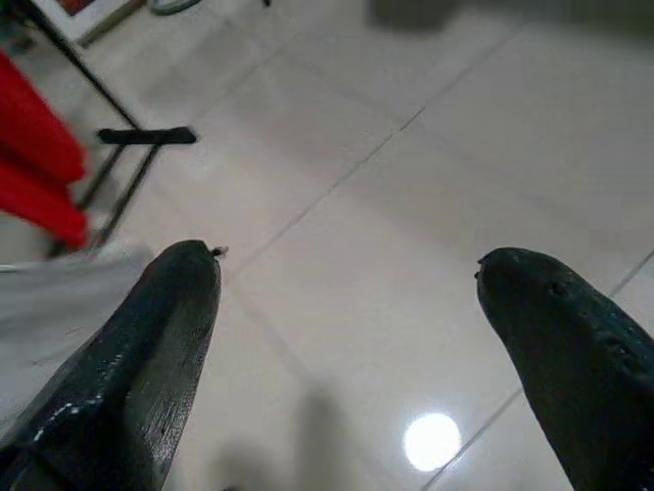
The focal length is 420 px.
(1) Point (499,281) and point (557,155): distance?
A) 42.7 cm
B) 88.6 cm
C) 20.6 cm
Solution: B) 88.6 cm
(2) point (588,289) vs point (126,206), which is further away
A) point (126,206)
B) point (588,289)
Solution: A) point (126,206)
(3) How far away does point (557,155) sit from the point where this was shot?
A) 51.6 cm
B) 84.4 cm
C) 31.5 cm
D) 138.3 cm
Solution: B) 84.4 cm
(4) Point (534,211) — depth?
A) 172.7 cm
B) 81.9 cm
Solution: B) 81.9 cm
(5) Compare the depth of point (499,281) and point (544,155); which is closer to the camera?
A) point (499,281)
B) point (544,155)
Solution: A) point (499,281)
